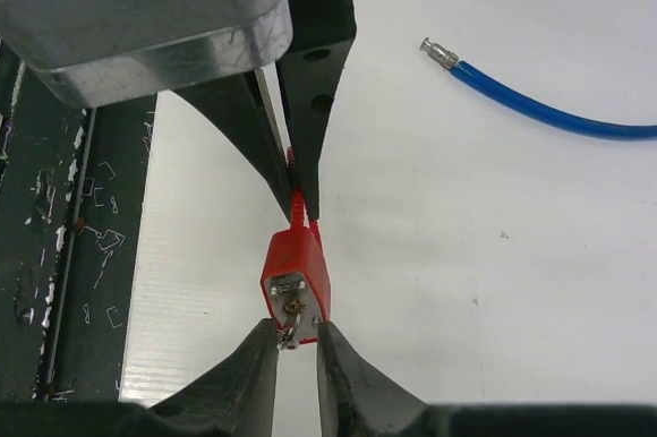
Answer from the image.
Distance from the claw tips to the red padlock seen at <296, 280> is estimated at 1.8cm.
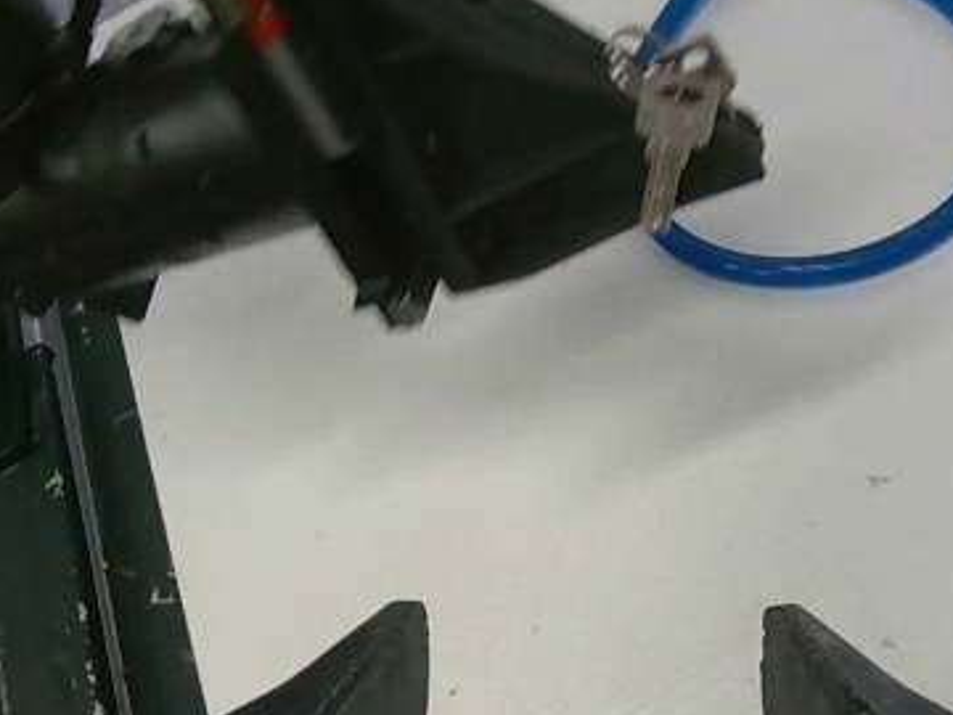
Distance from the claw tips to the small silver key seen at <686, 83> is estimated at 15.1cm.
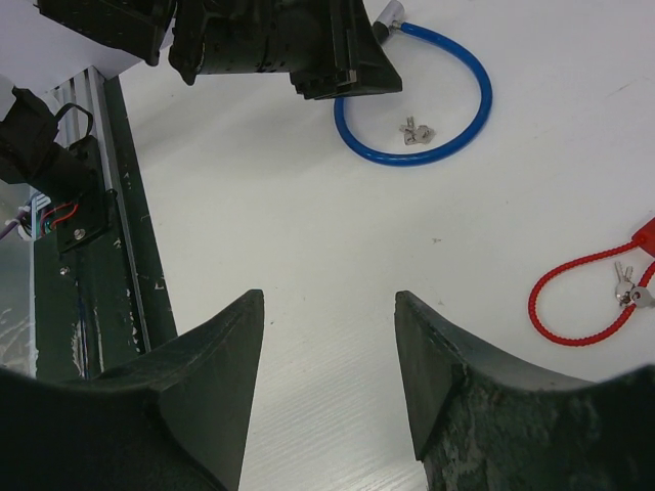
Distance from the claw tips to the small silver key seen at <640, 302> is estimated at 27.2cm.
